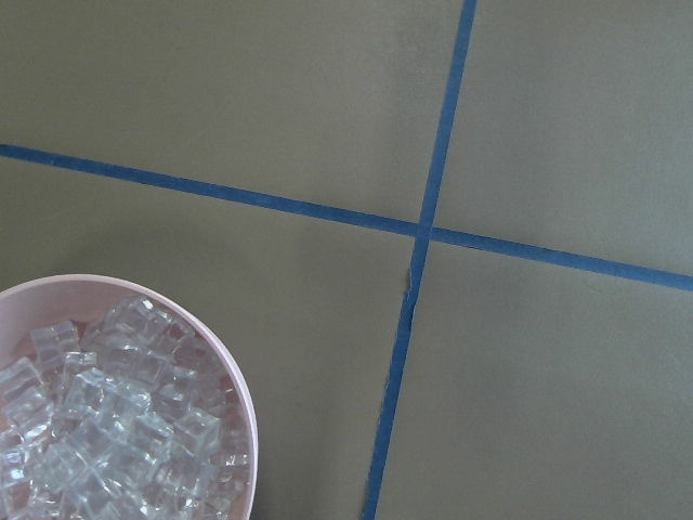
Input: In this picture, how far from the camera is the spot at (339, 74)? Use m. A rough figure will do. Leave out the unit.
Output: 0.38
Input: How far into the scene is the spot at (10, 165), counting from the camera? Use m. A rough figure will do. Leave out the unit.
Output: 0.39
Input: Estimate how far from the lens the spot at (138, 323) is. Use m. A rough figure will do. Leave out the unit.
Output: 0.31
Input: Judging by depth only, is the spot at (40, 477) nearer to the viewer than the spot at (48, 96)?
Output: Yes.
